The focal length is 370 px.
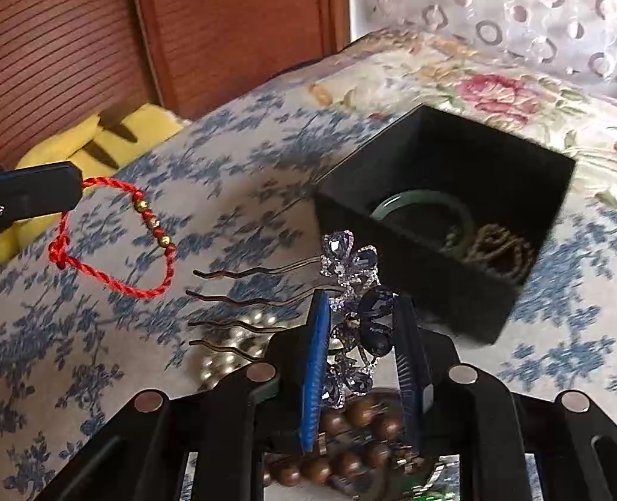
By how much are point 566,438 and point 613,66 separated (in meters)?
2.110

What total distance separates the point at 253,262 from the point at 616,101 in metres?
1.339

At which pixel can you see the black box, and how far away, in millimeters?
(440, 220), 244 millimeters

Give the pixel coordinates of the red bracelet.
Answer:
(123, 239)

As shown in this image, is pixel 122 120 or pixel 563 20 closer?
pixel 122 120

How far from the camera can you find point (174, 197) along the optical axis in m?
0.314

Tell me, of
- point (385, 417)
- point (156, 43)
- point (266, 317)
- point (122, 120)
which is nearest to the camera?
point (385, 417)

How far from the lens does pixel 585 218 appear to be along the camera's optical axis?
0.229 m

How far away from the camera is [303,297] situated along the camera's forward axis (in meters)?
0.228

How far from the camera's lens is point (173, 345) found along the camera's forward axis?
21.7cm

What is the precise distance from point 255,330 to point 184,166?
21.2 centimetres

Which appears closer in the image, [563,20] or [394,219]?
[394,219]

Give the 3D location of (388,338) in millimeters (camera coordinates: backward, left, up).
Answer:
(-114, -25, -28)

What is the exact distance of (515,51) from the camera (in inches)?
61.01

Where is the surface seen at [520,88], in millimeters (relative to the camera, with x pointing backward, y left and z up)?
(-954, -664, 510)

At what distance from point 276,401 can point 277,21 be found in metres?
1.231

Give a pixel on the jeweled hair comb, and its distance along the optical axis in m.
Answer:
(356, 317), 0.121 m

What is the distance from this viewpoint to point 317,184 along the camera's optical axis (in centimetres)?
20.8

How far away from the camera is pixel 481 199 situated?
25.5 centimetres

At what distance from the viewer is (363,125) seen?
34.8 centimetres
